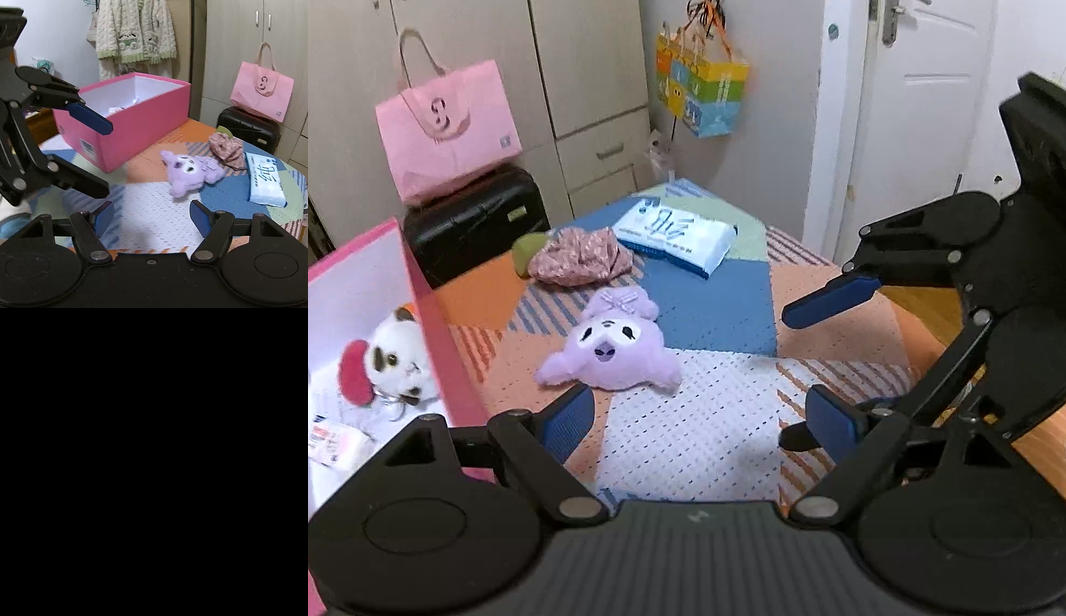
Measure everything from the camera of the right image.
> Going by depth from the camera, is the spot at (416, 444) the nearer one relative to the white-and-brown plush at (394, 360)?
Yes.
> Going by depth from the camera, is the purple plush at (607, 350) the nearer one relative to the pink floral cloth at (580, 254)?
Yes.
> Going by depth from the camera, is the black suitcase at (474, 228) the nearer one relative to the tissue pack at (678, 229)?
No.
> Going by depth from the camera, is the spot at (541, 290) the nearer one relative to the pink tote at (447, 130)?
Yes.
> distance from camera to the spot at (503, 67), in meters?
Approx. 0.833 m.
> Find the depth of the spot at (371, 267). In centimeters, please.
Approx. 30.6 cm.
